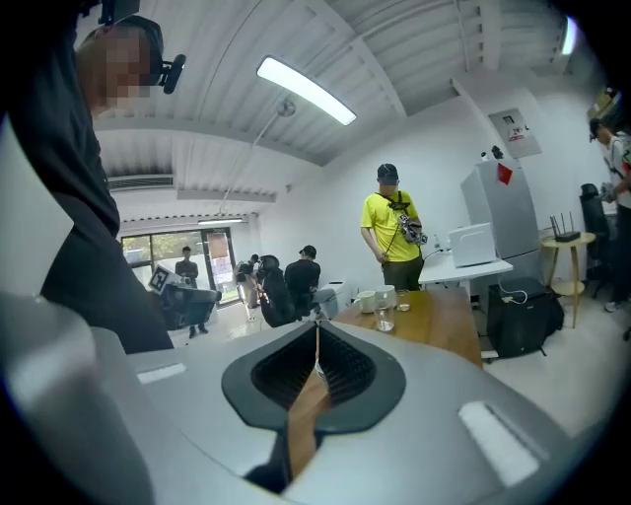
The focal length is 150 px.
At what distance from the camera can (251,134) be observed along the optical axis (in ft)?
5.48

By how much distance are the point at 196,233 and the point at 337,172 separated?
175.09 inches

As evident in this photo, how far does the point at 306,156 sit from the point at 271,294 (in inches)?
91.62

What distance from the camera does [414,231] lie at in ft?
3.33

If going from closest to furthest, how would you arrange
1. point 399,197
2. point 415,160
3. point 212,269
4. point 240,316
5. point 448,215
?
point 399,197, point 448,215, point 415,160, point 240,316, point 212,269

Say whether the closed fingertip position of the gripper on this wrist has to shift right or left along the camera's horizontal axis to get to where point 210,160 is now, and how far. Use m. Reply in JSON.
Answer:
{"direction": "left", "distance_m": 1.781}

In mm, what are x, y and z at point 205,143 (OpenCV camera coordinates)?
(-1623, -1490, 1536)

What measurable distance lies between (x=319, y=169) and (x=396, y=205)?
2.07 metres

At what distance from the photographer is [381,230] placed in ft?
4.16

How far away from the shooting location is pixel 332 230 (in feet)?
8.76

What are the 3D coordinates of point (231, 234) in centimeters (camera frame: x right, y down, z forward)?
(-285.6, -44.4, 437.2)

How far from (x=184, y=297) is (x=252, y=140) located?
87.70 inches

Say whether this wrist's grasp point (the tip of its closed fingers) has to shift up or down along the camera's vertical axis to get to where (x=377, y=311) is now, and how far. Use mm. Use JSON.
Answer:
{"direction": "down", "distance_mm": 182}

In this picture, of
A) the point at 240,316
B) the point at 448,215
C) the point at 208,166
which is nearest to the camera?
the point at 448,215

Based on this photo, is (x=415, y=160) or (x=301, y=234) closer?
(x=415, y=160)

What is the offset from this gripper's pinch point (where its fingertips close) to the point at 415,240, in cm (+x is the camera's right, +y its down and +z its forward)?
(74.7, -11.3, 91.7)

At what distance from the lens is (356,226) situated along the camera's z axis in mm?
2336

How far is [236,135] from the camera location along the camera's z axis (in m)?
1.50

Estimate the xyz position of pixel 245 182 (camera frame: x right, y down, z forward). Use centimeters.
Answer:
(-162.9, -142.4, 289.3)

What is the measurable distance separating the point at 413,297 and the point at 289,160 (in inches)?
113.09

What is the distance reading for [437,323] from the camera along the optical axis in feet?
1.34

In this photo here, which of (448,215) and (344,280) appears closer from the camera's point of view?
(448,215)

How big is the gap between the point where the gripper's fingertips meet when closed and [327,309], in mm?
2089

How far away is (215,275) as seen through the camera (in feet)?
13.23

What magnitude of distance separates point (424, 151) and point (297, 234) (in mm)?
2813

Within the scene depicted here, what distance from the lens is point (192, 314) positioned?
26.7 cm
